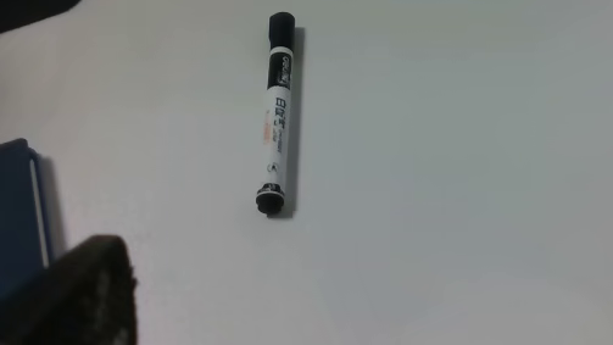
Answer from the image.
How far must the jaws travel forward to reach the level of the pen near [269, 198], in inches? Approximately 9.7 inches.
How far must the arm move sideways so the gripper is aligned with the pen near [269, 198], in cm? Estimate: 6.7 centimeters to the left.
